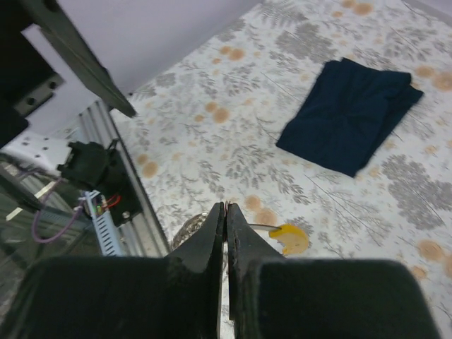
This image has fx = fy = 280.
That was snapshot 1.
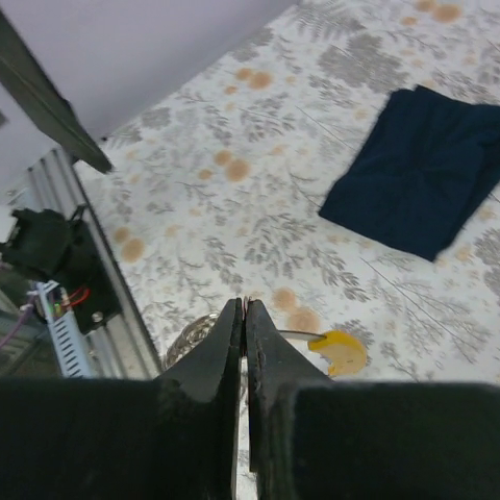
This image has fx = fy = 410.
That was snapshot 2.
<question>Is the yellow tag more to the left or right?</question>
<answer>right</answer>
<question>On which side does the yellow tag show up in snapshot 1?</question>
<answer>right</answer>
